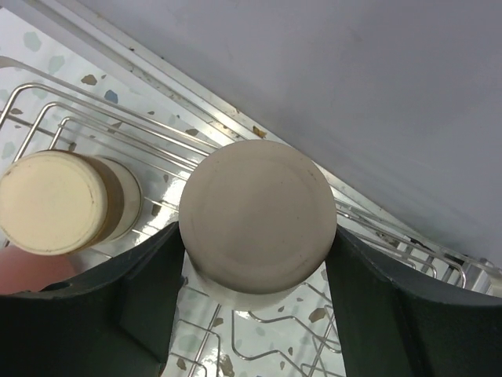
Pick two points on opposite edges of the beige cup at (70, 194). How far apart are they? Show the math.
Actual size ≈ 6.1 cm
Endpoints: (70, 152), (70, 251)
Size in pixels = 251 - 152 = 99 px
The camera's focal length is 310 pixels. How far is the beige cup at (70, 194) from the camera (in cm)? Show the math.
Distance from the camera = focal length × actual size / size in pixels = 310 × 6.1 / 99 = 19.1 cm
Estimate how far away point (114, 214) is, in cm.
21.4
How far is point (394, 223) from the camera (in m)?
0.359
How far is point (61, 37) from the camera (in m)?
0.299
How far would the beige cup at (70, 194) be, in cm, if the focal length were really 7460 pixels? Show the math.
Distance from the camera = focal length × actual size / size in pixels = 7460 × 6.1 / 99 = 459.7 cm
